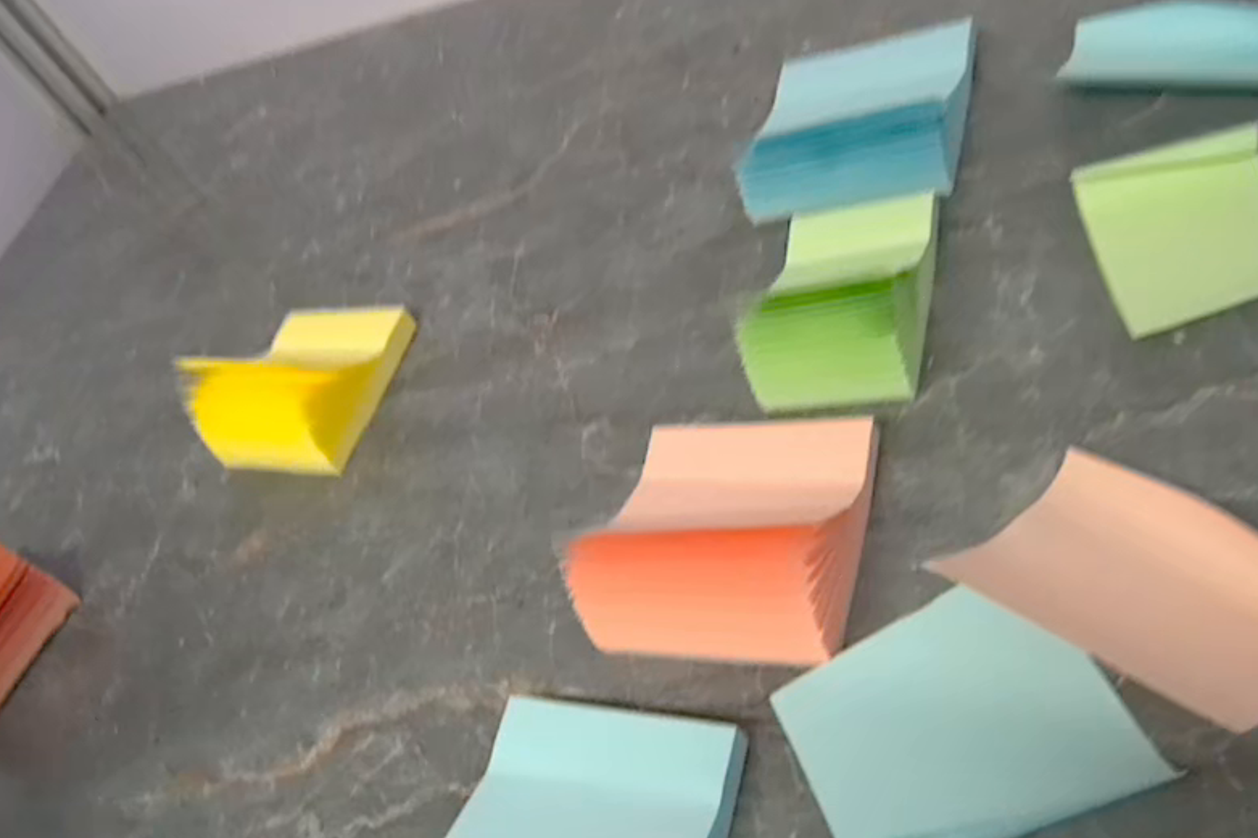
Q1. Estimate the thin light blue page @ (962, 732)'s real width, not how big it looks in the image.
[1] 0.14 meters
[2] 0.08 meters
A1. 2

